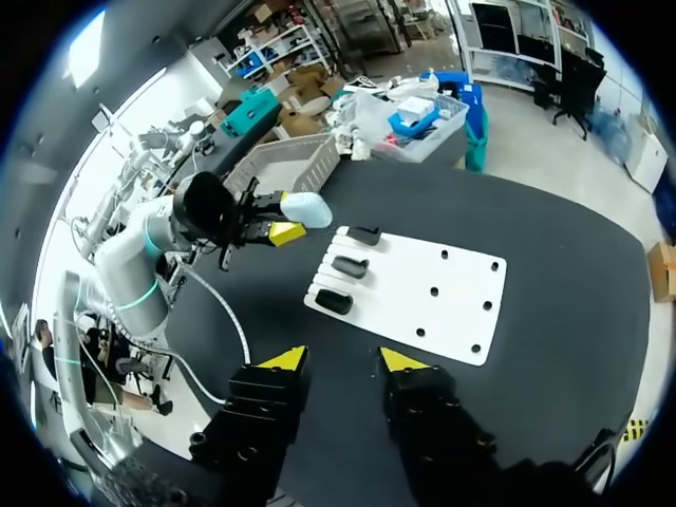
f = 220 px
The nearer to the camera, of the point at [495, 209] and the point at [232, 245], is the point at [232, 245].
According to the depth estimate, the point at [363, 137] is 27.4 inches from the camera.
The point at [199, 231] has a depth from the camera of 8.8 inches.
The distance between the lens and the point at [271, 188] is 23.8 inches.
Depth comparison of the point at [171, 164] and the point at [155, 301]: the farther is the point at [171, 164].
